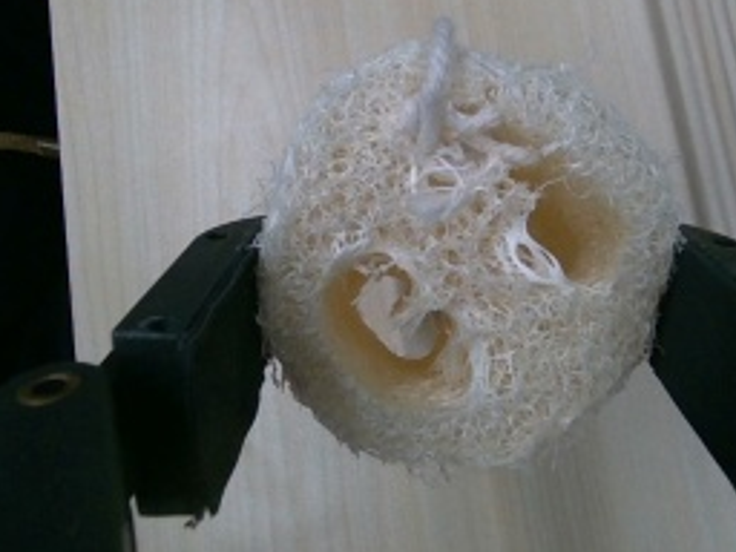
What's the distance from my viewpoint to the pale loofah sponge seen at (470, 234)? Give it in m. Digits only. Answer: 0.073
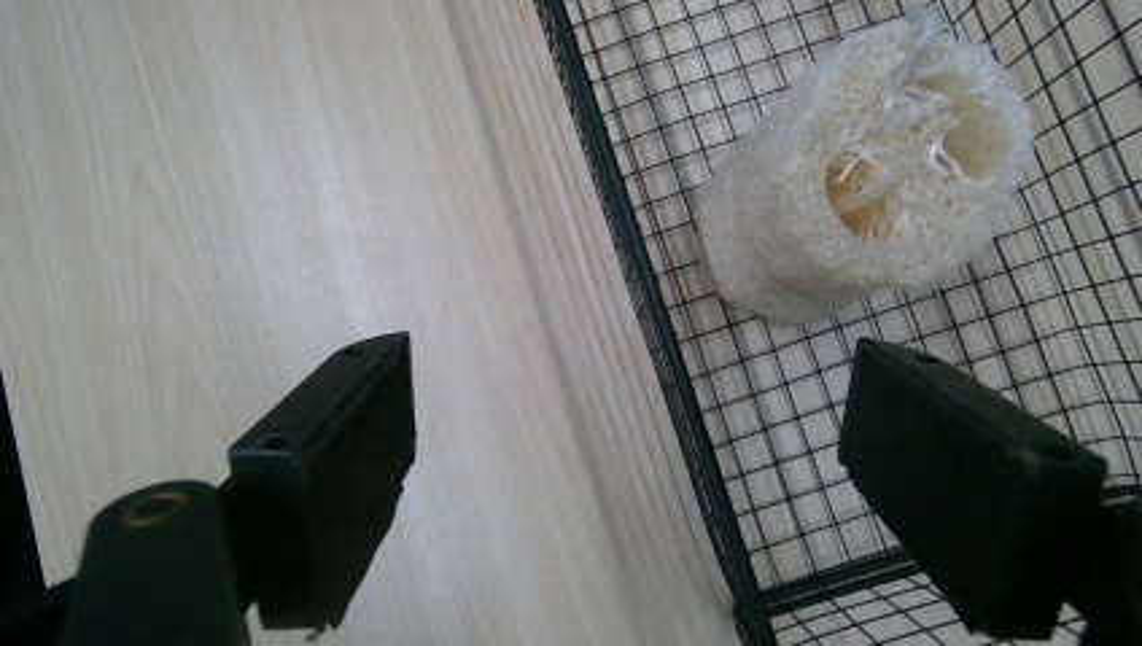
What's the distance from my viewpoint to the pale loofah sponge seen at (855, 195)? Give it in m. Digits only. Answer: 0.141
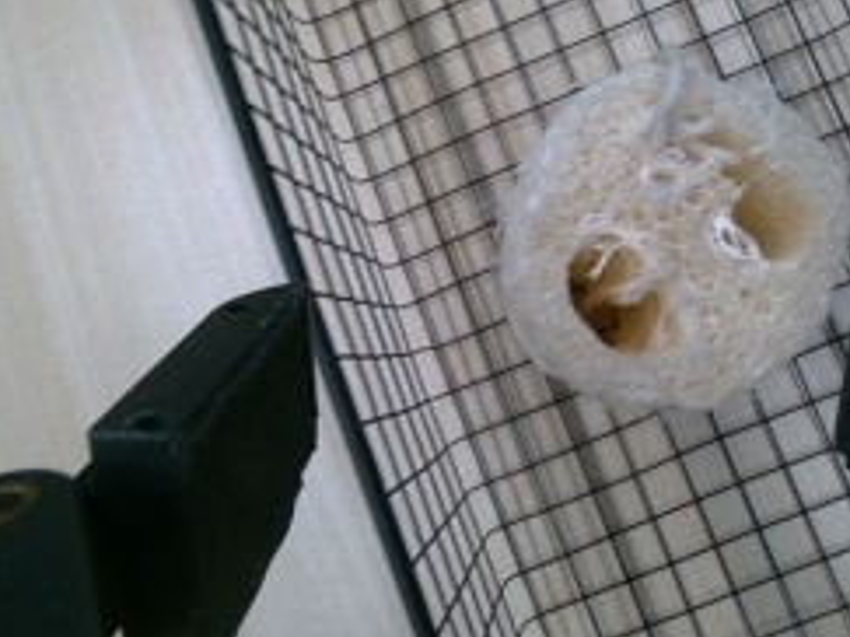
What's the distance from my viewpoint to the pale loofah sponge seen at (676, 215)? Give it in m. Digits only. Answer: 0.133
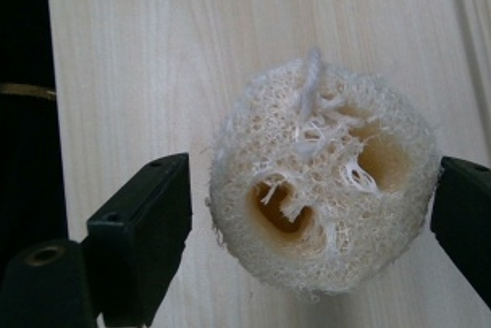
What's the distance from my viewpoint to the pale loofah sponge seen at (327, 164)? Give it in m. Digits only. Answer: 0.090
